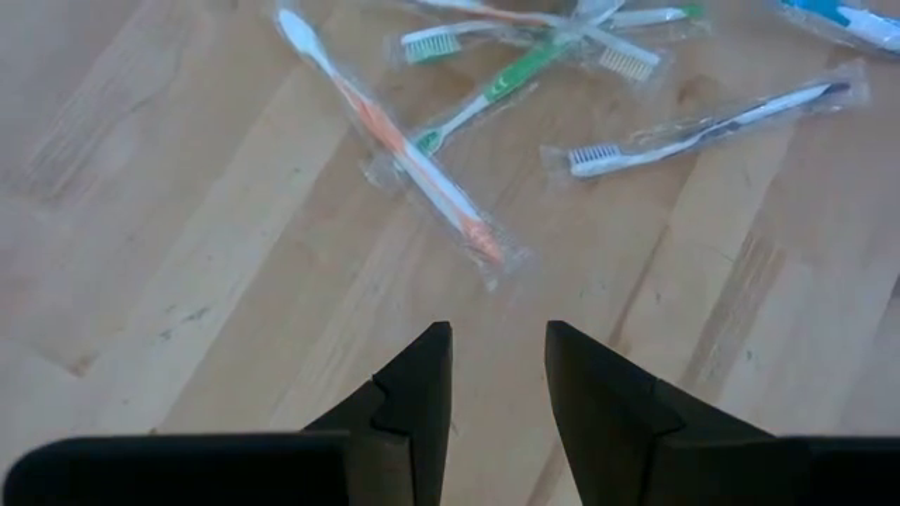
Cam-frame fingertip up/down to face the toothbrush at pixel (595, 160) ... up
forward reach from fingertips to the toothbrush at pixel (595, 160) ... 17 cm
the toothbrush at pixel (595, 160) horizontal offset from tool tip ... 7 cm right
